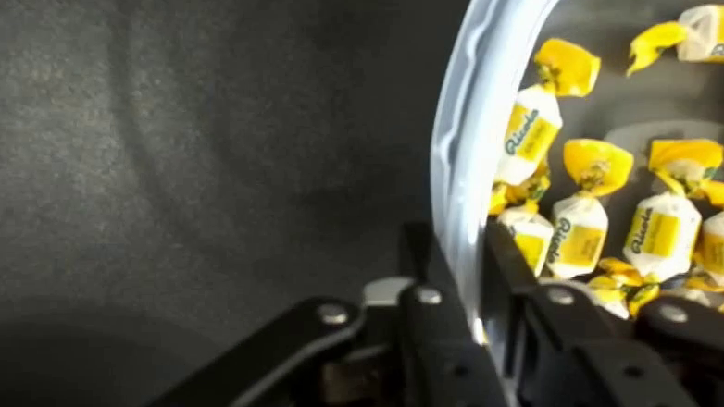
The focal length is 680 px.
Estimate how far from the lens the surface at [65, 387] is. Roughly is fine.

218 mm

What's the depth of the surface at [631, 271] in this frame? Roughly is fine.

220 mm

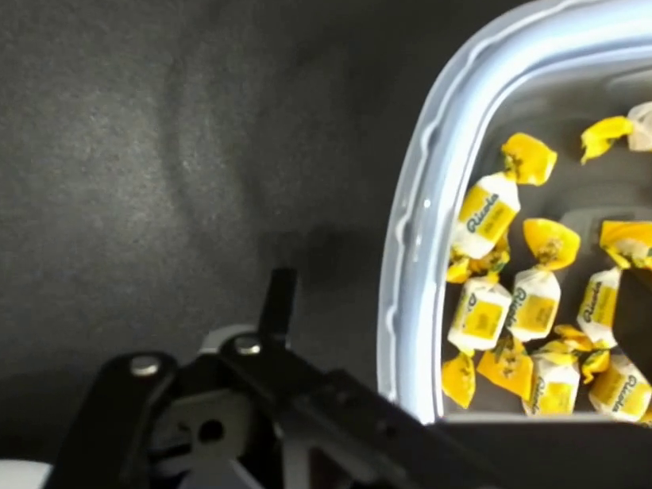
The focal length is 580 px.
Estimate how far from the lens the yellow-and-white wrapped candies located at [535, 313] is. Roughly is fine.

194 mm

What's the depth of the surface at [40, 114] in this frame? Roughly is fine.

196 mm

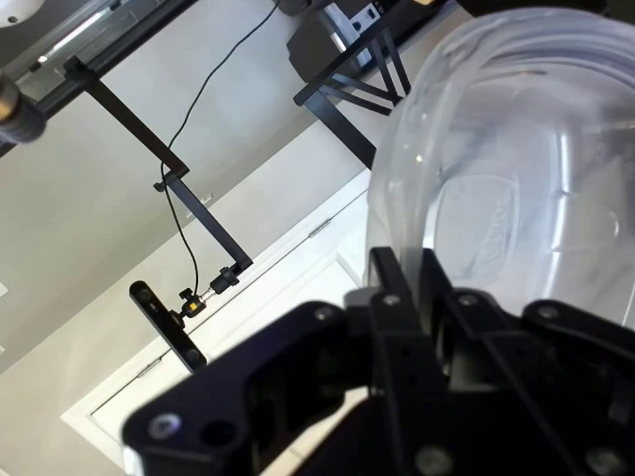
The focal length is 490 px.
Estimate how far from the lens the surface at [174, 45] is. Roughly is fine.

2096 mm

What's the depth of the surface at [248, 143] in this frame? Roughly is fine.

2255 mm

